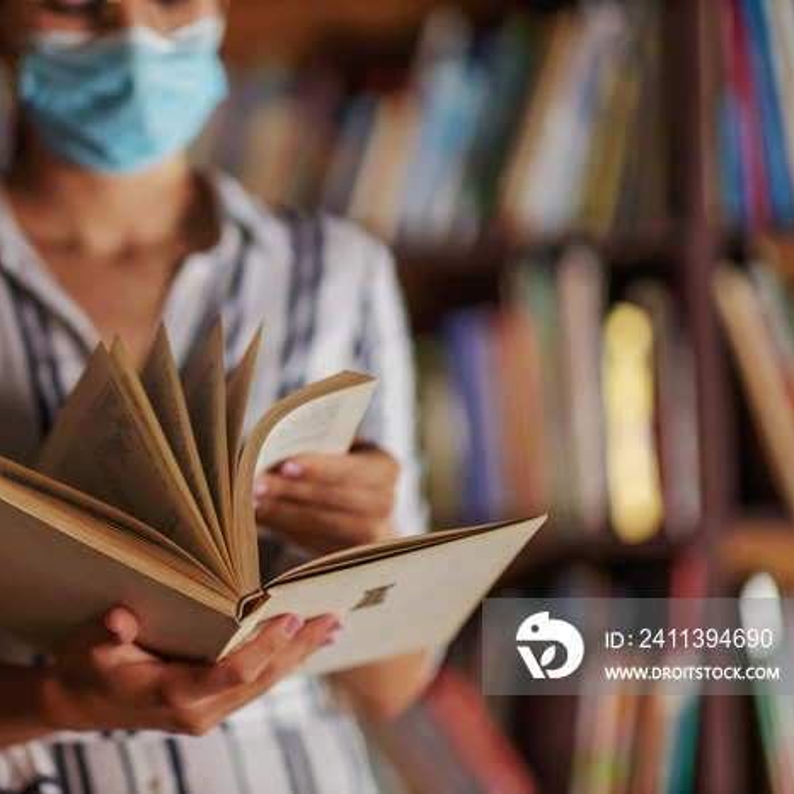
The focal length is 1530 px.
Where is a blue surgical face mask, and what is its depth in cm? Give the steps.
Position in the image: (123, 92)
Edges: (23, 106), (224, 79)
Apparent size = √((224 - 23)² + (106 - 79)²) = 203 px
Actual size ≈ 13.9 cm
Depth = focal length × actual size / apparent size = 1530 × 13.9 / 203 = 104.8 cm
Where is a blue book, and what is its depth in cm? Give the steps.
Position in the image: (477, 411)
Edges: (467, 309), (488, 520)
Apparent size = √((488 - 467)² + (520 - 309)²) = 212 px
Actual size ≈ 20.0 cm
Depth = focal length × actual size / apparent size = 1530 × 20.0 / 212 = 144.3 cm
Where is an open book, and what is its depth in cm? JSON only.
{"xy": [193, 523], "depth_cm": 77.6}
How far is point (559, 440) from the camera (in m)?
1.42
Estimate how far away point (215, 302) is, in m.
1.06
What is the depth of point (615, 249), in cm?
141.5
